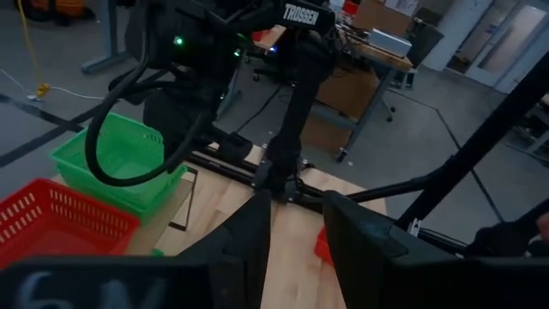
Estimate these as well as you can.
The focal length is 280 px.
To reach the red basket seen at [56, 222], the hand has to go left.
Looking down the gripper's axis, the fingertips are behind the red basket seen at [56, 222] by 23.7 centimeters.
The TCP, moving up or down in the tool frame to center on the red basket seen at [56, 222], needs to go 16.5 centimeters down.
